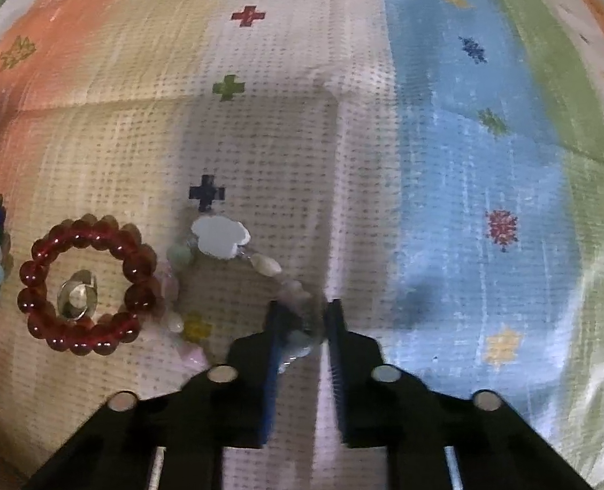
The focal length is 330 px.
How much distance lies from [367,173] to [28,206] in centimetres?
17.2

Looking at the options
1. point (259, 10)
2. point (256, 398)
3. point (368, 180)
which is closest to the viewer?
point (256, 398)

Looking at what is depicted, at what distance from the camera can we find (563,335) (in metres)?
0.13

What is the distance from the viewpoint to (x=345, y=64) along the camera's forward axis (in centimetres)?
15.0

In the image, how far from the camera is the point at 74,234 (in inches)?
4.90

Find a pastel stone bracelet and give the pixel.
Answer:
(224,235)

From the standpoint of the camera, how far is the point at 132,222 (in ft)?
0.42

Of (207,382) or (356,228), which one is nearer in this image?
(207,382)

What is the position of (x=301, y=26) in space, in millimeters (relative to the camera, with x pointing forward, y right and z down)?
(155, -1, -122)

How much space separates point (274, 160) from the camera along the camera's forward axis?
0.14m

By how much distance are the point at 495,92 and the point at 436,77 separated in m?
0.04

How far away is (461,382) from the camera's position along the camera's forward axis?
4.76 inches

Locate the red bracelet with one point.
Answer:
[88,278]

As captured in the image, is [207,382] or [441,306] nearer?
[207,382]

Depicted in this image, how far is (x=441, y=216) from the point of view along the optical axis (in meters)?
0.14

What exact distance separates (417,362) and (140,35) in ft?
0.75

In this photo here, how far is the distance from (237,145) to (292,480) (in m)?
0.14

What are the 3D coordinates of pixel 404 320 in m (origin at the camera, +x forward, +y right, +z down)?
(0.125, 0.041, 0.030)

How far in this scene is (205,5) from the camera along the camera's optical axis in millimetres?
158
